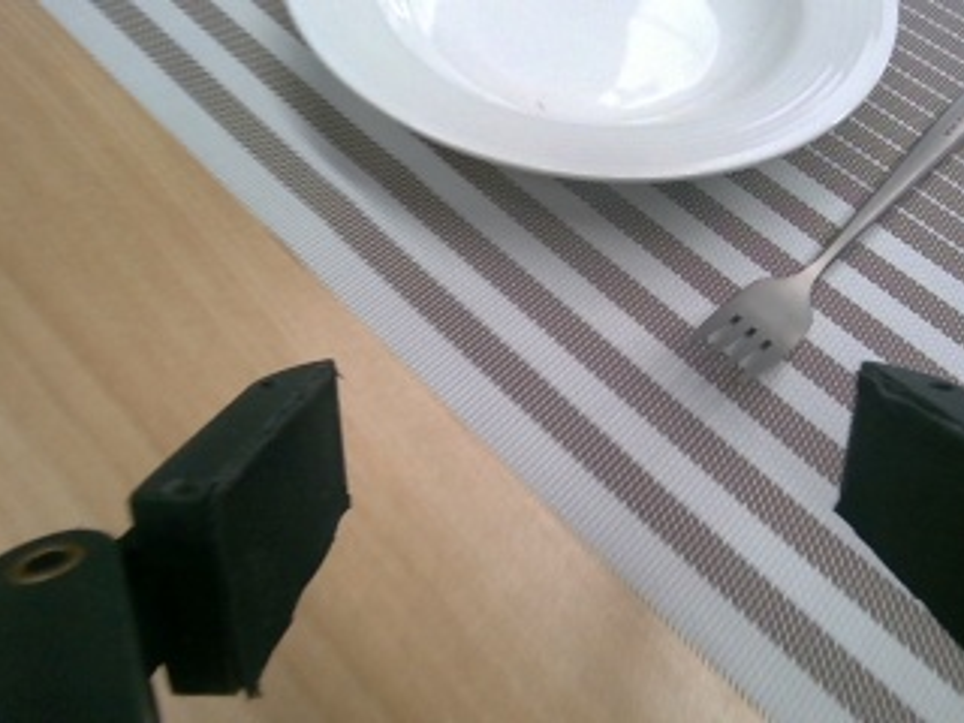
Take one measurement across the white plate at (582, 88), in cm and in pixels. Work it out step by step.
Real span ≈ 15.4 cm
Edges: (356, 90), (869, 90)
Apparent span = 869 - 356 = 513 px
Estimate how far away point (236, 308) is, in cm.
19.4
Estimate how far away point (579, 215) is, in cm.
21.7
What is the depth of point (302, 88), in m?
0.234
